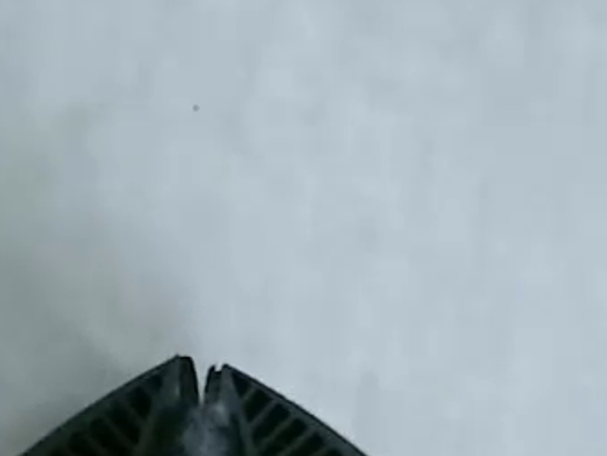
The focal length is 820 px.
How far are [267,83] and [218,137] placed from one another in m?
0.015

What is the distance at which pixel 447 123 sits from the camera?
179 millimetres

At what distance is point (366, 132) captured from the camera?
0.174 meters

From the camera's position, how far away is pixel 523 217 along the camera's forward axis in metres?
0.183

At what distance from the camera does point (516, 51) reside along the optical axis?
184mm

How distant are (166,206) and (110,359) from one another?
1.25 inches

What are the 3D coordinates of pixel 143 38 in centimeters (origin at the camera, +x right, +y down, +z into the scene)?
(-3.1, -3.7, 16.0)

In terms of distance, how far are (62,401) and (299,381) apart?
1.90 inches

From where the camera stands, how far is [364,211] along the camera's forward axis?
0.173 m

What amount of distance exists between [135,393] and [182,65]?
70 mm

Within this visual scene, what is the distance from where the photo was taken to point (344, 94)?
17.3 cm

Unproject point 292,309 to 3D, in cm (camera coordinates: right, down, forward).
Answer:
(-0.2, 1.7, 16.7)

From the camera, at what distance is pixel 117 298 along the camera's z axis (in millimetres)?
155

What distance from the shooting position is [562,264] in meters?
0.186

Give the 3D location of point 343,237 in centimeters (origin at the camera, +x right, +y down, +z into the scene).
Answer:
(0.8, 0.2, 17.2)

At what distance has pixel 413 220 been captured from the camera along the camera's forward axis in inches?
6.93

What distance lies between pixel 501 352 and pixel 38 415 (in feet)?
0.325
